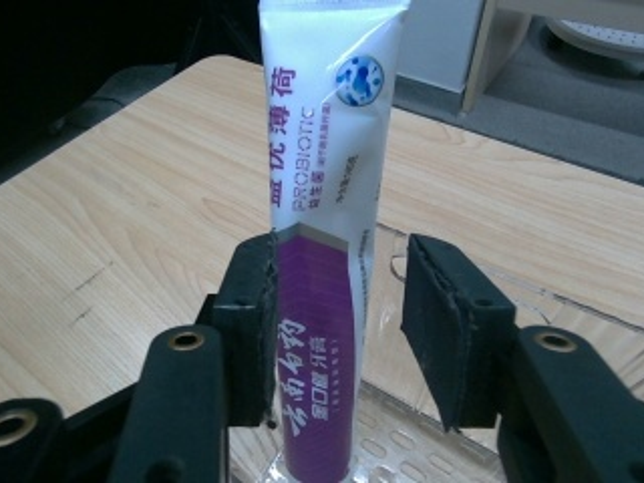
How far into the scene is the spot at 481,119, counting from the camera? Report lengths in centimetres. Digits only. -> 136.1
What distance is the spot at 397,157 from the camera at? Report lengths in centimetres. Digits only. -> 35.6
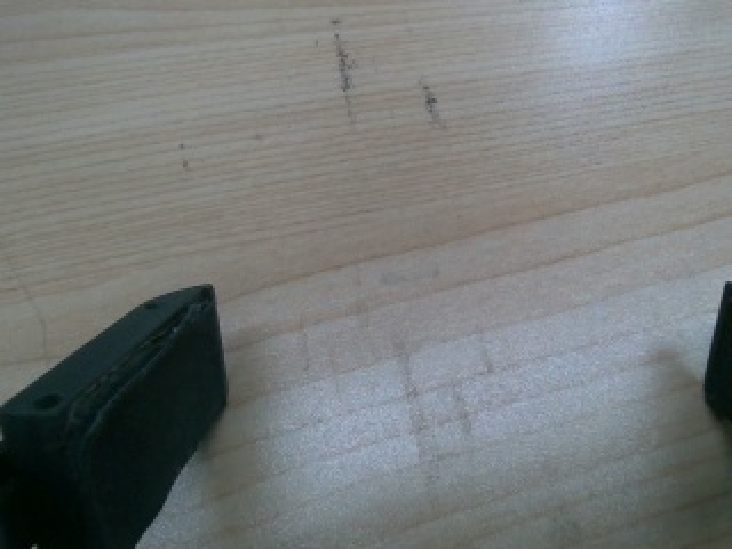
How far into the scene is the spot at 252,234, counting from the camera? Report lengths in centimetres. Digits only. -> 12.3
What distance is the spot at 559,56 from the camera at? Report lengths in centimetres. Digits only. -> 14.0
